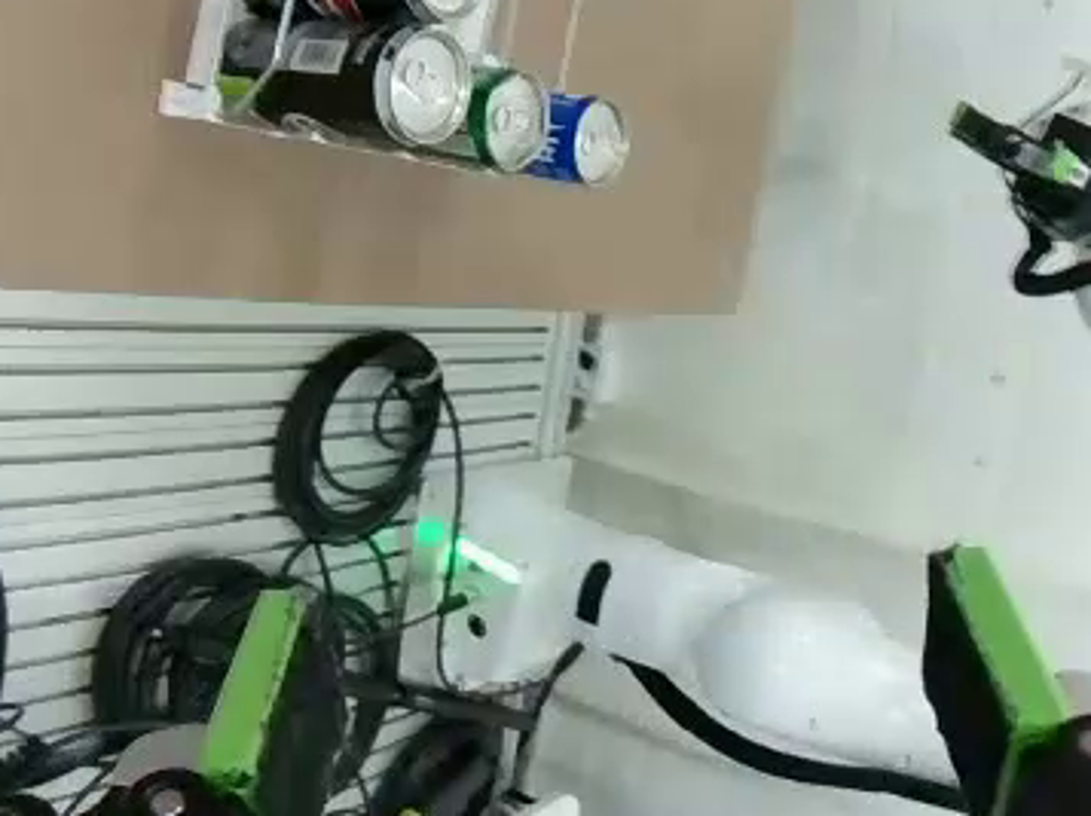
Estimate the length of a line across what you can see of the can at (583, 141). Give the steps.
True size ≈ 5.0 cm
Edge pixels: (570, 183), (597, 98)
Apparent size = √((597 − 570)² + (183 − 98)²) = 89 px
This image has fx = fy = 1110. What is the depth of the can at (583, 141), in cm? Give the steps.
Depth = focal length × true size ÷ apparent size = 1110 × 5.0 ÷ 89 = 62.4 cm
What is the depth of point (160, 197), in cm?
54.0
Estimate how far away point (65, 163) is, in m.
0.49
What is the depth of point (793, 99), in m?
2.20
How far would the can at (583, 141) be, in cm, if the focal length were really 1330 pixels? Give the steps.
Depth = focal length × true size ÷ apparent size = 1330 × 5.0 ÷ 89 = 74.7 cm
